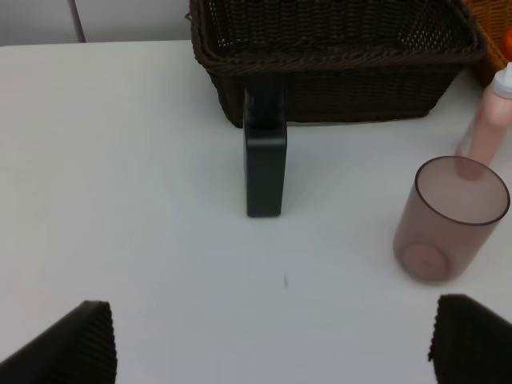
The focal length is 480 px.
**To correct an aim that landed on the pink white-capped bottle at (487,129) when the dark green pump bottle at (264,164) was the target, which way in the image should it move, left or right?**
Left

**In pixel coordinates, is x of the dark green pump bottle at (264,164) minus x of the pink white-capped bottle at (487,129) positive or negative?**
Negative

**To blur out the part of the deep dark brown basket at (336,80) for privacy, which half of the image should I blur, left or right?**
Right

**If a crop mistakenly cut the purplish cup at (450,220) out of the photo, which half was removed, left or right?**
Right

